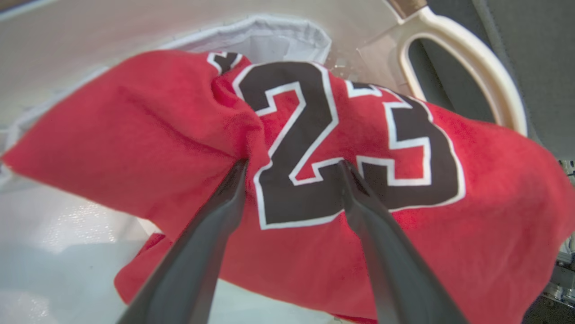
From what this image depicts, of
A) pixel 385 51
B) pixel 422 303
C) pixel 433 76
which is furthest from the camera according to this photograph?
pixel 433 76

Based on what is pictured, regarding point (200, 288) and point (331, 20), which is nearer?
point (200, 288)

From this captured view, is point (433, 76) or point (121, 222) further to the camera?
point (433, 76)

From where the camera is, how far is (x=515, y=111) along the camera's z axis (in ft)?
0.313

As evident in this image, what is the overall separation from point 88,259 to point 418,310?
0.576ft

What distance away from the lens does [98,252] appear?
0.132 metres

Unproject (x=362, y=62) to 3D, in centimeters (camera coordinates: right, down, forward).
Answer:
(4.4, -5.5, 13.0)

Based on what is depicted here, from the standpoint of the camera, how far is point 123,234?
13.9 centimetres

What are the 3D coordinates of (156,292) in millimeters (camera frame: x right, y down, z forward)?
(-33, 34, 53)

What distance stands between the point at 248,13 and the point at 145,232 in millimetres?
151

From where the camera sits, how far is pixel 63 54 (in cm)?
16.0

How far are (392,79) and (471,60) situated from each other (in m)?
0.038

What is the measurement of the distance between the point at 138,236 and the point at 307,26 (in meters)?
0.170

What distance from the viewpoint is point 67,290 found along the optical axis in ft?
0.398

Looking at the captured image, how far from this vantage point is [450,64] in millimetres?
242

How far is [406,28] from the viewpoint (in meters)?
0.105

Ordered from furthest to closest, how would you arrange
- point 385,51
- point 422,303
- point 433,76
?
point 433,76
point 385,51
point 422,303

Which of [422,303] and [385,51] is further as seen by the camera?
[385,51]

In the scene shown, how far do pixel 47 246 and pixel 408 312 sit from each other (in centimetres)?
17.9

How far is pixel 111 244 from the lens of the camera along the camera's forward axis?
0.444 ft

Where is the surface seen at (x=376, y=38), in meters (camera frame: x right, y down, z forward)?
(0.048, -0.063, 0.117)

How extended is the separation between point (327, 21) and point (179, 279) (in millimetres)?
135

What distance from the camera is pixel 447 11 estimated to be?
0.207m
